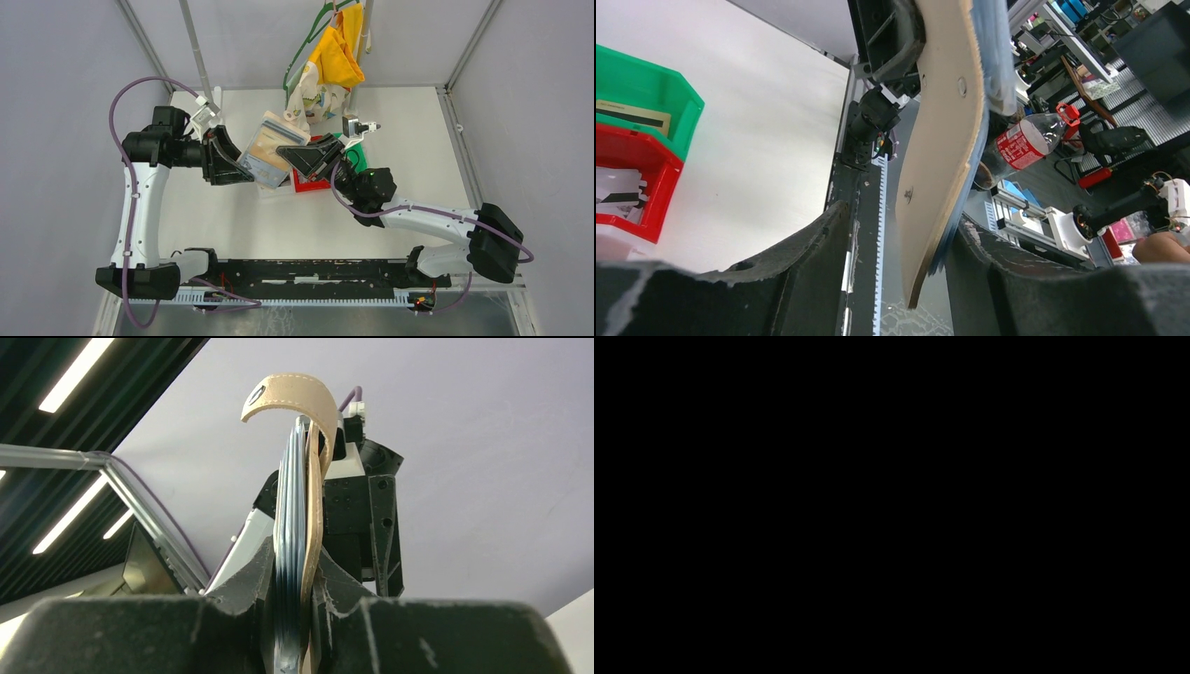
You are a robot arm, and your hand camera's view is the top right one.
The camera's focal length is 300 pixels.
1. Exercise: find the lateral displacement from the fingertips to the holder at (939, 140). A rough figure will do.
right by 2 cm
